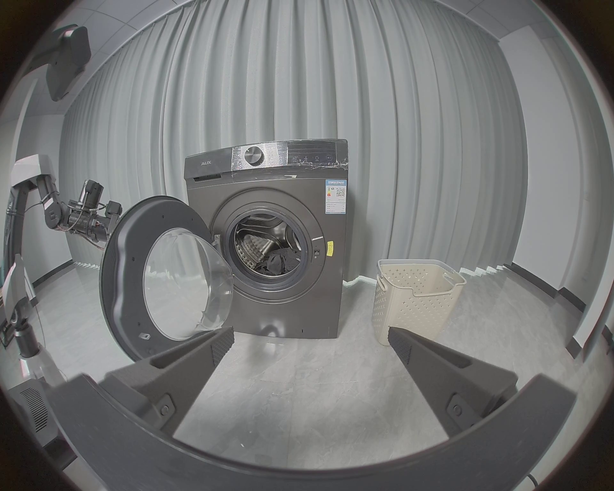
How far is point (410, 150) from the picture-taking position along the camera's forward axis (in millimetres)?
908

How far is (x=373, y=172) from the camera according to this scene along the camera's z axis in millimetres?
1007

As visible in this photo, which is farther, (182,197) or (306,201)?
(182,197)

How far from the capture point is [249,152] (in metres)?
0.474

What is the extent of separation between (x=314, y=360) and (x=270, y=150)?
833mm

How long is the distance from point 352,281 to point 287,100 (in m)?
1.330

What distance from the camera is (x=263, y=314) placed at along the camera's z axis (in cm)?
69.6

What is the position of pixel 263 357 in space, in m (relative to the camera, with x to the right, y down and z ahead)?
(-0.197, 0.505, 0.643)

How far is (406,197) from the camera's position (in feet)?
3.362

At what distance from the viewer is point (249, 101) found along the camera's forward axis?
2.737 ft

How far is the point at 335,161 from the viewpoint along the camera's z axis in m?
0.471

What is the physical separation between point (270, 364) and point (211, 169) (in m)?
0.805

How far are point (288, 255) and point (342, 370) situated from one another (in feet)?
1.834

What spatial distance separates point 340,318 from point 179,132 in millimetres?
1647

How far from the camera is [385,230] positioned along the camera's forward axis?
3.663ft

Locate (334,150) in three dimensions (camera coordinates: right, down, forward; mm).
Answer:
(86, -293, 466)

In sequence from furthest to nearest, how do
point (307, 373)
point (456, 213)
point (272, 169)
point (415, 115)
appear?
point (456, 213), point (415, 115), point (307, 373), point (272, 169)

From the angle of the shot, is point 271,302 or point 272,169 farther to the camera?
point 271,302

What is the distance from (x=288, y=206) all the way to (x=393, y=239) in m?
0.921

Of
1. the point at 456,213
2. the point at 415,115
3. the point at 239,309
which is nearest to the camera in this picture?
the point at 239,309

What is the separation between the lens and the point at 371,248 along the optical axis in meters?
1.182

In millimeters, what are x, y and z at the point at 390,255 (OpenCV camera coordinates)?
(639, 82, 1184)

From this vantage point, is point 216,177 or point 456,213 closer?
point 216,177
